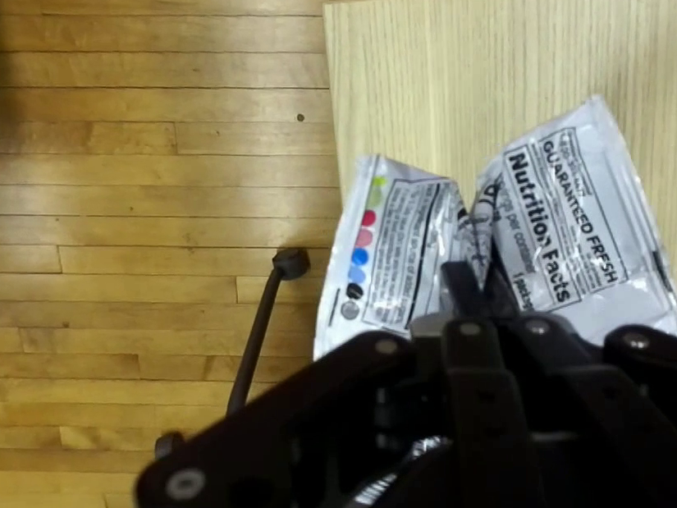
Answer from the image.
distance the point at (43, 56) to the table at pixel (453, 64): 95 centimetres.
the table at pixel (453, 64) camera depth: 31 centimetres.
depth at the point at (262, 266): 115 centimetres.
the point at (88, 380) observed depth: 126 centimetres.
